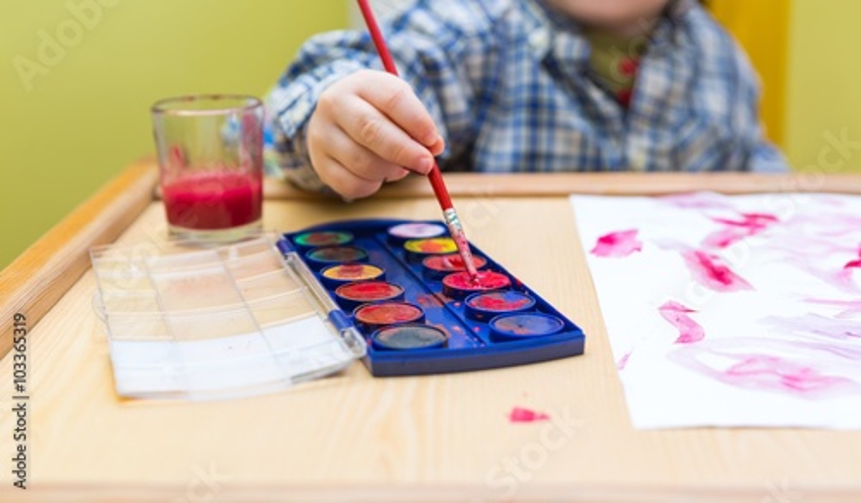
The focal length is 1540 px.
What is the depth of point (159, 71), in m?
0.987
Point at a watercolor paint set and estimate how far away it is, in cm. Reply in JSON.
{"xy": [314, 310], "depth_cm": 61.5}
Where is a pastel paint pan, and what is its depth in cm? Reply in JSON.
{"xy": [408, 338], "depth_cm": 57.6}
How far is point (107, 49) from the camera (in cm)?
97.1
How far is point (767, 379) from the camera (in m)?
0.557
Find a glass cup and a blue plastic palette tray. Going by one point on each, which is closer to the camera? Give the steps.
Glass cup: at (210, 166), depth ~ 74.3 cm
Blue plastic palette tray: at (439, 307), depth ~ 61.3 cm
Comparison: 61.3 < 74.3
Closer to the camera: blue plastic palette tray
